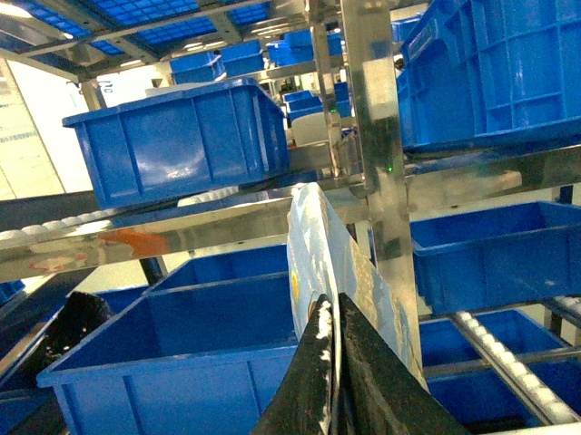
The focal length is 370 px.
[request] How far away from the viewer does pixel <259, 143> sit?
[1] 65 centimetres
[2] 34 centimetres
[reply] [1] 65 centimetres
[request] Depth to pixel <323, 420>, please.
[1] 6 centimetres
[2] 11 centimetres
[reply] [1] 6 centimetres
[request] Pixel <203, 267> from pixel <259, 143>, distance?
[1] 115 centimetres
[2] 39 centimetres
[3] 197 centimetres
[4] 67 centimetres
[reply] [4] 67 centimetres
